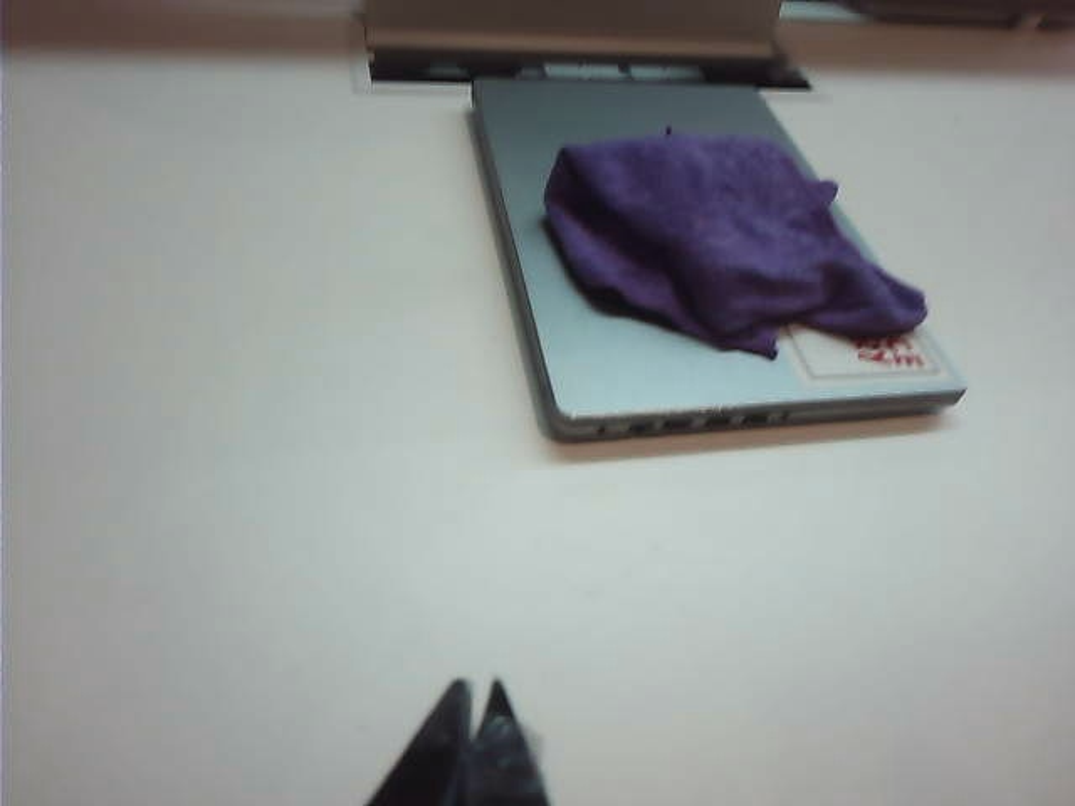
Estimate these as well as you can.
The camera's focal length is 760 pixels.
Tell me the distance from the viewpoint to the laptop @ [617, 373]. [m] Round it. 0.39 m
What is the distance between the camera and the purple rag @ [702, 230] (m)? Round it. 0.41 m
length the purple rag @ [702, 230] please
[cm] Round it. 22 cm
